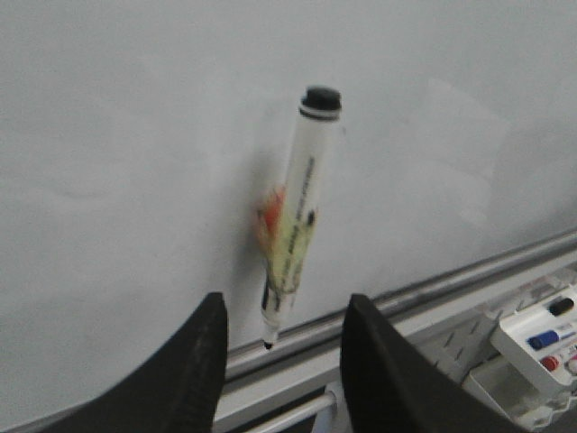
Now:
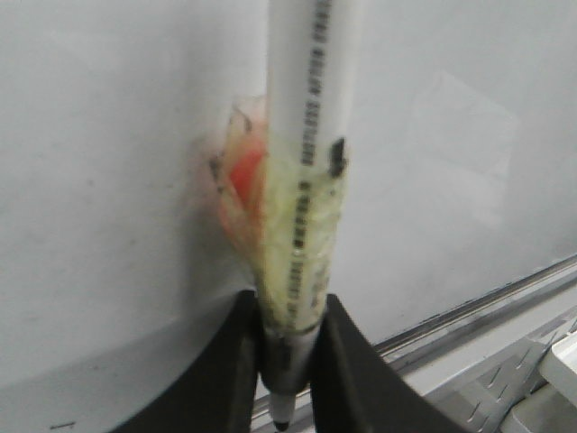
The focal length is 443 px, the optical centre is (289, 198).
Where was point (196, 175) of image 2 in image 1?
[252, 220]
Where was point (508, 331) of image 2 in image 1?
[452, 306]
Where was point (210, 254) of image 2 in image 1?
[255, 255]
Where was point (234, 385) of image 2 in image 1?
on the gripper
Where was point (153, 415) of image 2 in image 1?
on the gripper
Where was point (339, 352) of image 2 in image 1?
on the gripper
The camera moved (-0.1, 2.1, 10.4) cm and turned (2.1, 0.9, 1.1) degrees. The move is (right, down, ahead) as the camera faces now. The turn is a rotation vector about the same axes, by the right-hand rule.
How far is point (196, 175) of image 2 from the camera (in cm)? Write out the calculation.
In image 1: (252, 220)
Lens distortion: small
Corrected for the turn = (252, 220) rotated by (-2.1, -0.9, -1.1) degrees = (245, 237)
Shift in y = 237 − 175 = 62 px
Pixels from centre = 237 − 198 = 39 px
Depth = (focal length × move down − pixels from centre × move ahead) ÷ shift = (443 × 2.1 − 39 × 10.4) ÷ 62 = (930.3 − 405.6) ÷ 62 = 524.7 ÷ 62 = 8.5 cm
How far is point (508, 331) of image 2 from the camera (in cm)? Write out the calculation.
In image 1: (452, 306)
Lens distortion: small
Corrected for the turn = (452, 306) rotated by (-2.1, -0.9, -1.1) degrees = (448, 320)
Shift in x = 448 − 508 = -60 px
Pixels from centre = 448 − 289 = 159 px
Depth = (focal length × move right − pixels from centre × move ahead) ÷ shift = (443 × (-0.1) − 159 × 10.4) ÷ (-60) = (-44.3 − 1653.6) ÷ (-60) = -1697.9 ÷ (-60) = 28.3 cm
